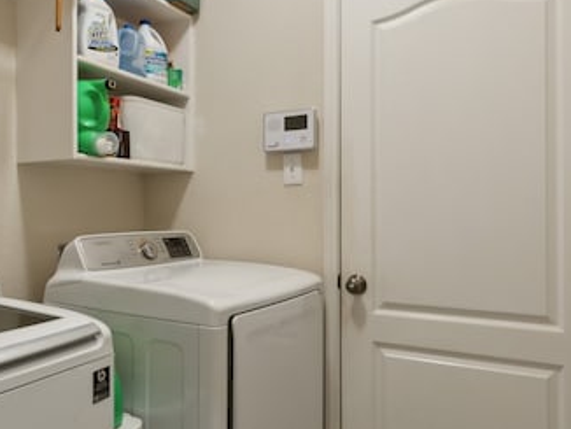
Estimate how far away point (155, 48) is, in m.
2.02
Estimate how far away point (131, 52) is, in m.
1.97
